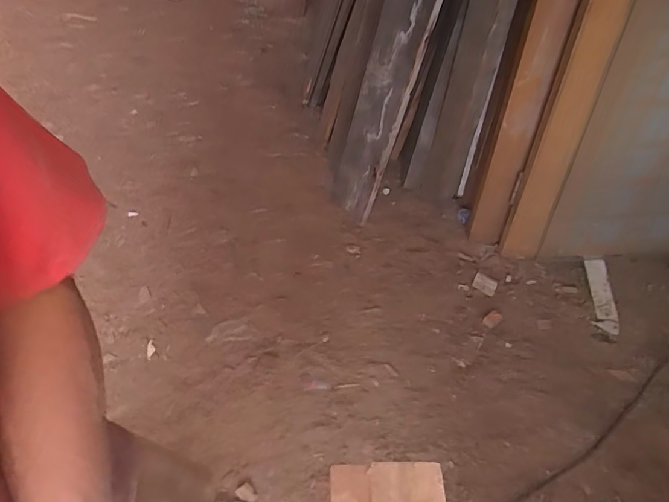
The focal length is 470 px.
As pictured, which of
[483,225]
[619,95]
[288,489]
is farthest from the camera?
[483,225]

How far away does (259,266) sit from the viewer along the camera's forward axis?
4.860 feet

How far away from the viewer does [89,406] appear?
335 millimetres

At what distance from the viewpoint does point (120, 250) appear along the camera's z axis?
1499 mm

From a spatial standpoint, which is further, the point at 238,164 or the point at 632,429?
the point at 238,164

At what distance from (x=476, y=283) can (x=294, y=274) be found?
557mm

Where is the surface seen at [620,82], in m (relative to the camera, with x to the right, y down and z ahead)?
(0.783, -0.460, 1.298)

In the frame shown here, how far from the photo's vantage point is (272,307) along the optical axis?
141.0cm

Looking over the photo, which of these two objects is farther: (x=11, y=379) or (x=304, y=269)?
(x=304, y=269)

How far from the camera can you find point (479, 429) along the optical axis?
1.196 metres

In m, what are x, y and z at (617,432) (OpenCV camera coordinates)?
(0.720, 0.462, 1.209)

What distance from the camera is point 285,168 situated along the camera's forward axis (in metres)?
1.755

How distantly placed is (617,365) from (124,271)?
145.6cm

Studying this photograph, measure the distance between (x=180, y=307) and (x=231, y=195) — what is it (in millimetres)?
480

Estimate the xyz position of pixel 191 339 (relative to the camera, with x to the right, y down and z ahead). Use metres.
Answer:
(-0.407, 0.252, 1.352)

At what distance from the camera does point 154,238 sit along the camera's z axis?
1.558m

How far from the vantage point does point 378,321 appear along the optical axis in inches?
53.62

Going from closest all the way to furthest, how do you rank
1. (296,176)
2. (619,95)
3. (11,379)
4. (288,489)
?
(11,379) → (288,489) → (619,95) → (296,176)

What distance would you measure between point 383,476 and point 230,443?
0.847m

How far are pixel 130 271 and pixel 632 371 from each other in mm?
1499

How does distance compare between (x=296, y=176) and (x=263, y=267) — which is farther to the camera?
(x=296, y=176)

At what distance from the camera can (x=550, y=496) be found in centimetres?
109.1

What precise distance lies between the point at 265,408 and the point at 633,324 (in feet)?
3.730
